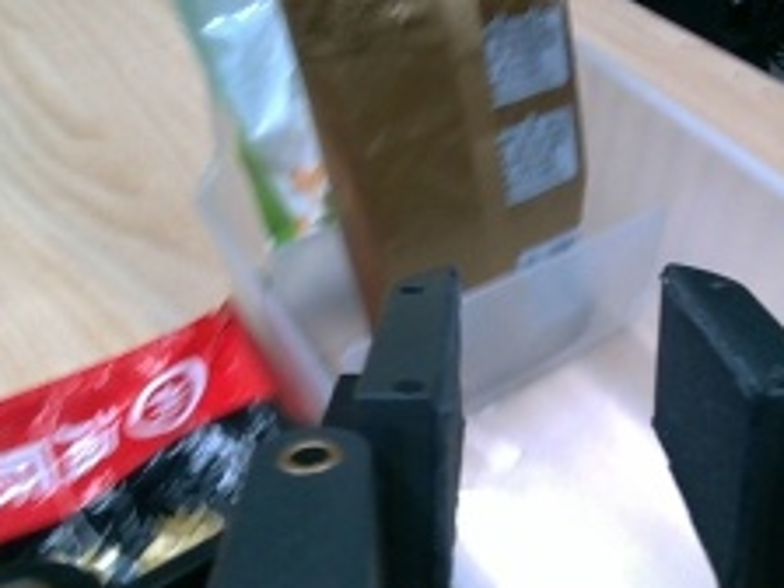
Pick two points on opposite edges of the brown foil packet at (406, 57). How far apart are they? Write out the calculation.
Actual size ≈ 8.3 cm
Endpoints: (309, 86), (564, 12)
Size in pixels = √((564 − 309)² + (86 − 12)²) = 266 px
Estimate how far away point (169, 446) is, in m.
0.222
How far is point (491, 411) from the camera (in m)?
0.274
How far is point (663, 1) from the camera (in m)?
1.595
